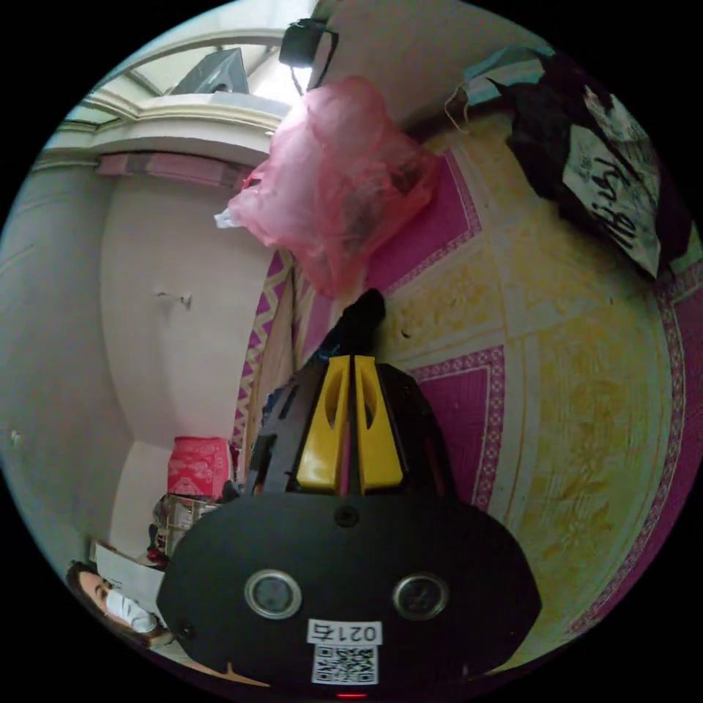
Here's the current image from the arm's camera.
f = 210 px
Camera-to-surface at (217, 372) range? Measure in metres. Answer in JSON.
Answer:
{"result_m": 2.43}
Determine the additional camera distance of the surface at (222, 460) over the surface at (269, 310). Measure in metres. Answer in JSON.
Answer:
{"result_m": 0.66}
How far away does the surface at (274, 288) sit from the point where this was shot? Measure in metres. Answer in JSON.
Answer:
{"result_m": 2.08}
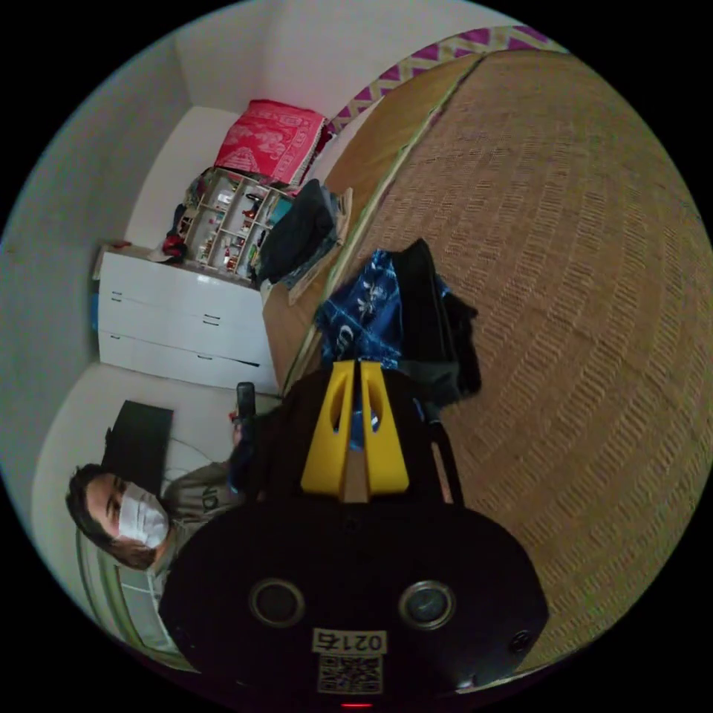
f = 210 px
Camera-to-surface at (223, 290) range? Measure in metres. Answer in JSON.
Answer:
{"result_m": 2.11}
Determine the additional camera distance of the surface at (219, 350) over the surface at (443, 206). Measure in metres. Answer in JSON.
Answer:
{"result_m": 2.15}
How far away does the surface at (342, 268) sit from the point where this was shot? Measure in metres. Answer in JSON.
Answer:
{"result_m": 0.61}
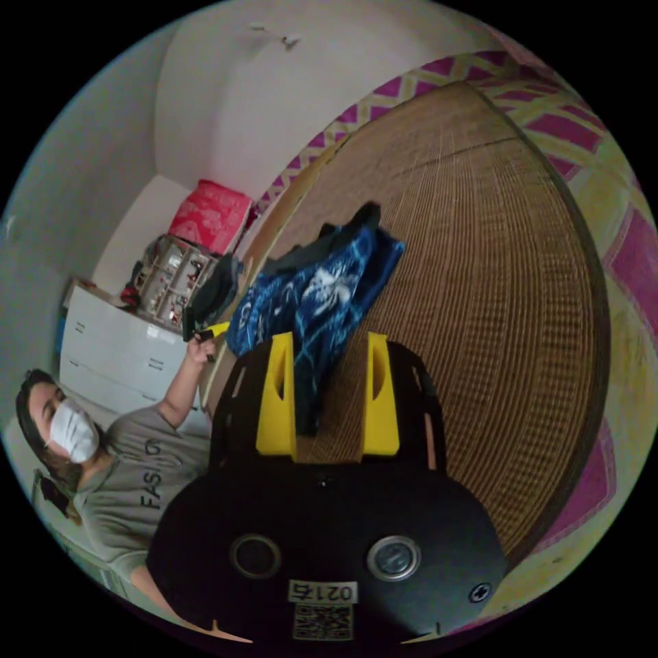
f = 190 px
Camera-to-surface at (235, 208) range? Measure in metres. Answer in JSON.
Answer:
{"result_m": 2.47}
Determine the additional camera distance of the surface at (279, 164) over the surface at (345, 424). Measure in metres. Answer in JSON.
Answer:
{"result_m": 1.53}
How far away does the surface at (496, 314) sit from the point where this was shot? Measure in metres. Answer in JSON.
Answer:
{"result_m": 0.16}
